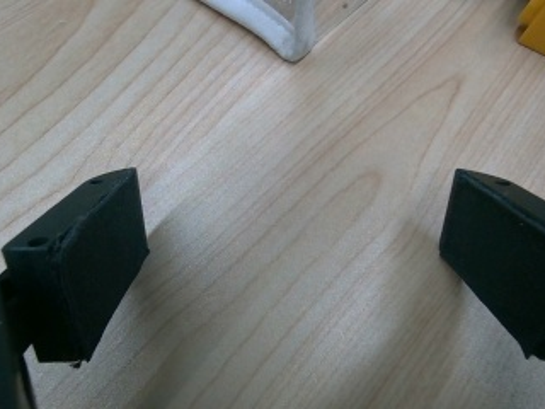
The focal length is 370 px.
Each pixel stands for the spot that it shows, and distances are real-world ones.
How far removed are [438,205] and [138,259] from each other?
3.24 inches

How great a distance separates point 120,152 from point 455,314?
0.343ft

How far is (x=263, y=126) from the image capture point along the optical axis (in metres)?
0.116

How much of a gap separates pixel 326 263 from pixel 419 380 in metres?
0.036

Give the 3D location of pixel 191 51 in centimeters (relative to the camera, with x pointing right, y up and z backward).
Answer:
(-2.8, 5.3, -12.8)

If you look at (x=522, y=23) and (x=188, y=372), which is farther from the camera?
(x=522, y=23)

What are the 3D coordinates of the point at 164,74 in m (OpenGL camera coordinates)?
(-0.036, 0.044, -0.124)

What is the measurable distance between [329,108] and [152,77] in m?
0.060

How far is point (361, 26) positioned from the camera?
134 mm

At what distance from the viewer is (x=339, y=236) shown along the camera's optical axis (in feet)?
0.336

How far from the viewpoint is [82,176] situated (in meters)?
0.109

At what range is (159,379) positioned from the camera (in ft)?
0.287

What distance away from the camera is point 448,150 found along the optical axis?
11.4 cm

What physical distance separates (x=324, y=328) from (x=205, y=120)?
0.071m

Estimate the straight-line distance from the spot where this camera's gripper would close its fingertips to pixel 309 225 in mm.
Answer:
13

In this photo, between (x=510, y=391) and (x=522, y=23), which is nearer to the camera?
(x=510, y=391)

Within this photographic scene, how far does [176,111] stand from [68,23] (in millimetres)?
57

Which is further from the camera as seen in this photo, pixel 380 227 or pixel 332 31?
pixel 332 31

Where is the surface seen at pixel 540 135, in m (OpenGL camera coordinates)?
(0.085, 0.022, -0.117)

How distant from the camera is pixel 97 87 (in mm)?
121

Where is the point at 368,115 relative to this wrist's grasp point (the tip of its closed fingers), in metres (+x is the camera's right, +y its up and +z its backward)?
(0.027, 0.024, -0.011)

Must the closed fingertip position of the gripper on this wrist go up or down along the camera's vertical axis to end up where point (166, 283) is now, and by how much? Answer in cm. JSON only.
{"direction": "down", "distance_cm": 2.5}

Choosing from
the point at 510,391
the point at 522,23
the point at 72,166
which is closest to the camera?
the point at 510,391

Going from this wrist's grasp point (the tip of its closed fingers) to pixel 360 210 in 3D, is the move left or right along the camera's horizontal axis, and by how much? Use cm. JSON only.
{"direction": "right", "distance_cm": 2.1}

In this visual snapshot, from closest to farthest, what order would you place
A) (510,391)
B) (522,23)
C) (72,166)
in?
(510,391)
(72,166)
(522,23)

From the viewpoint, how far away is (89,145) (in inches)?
4.43

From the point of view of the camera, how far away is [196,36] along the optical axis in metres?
0.130
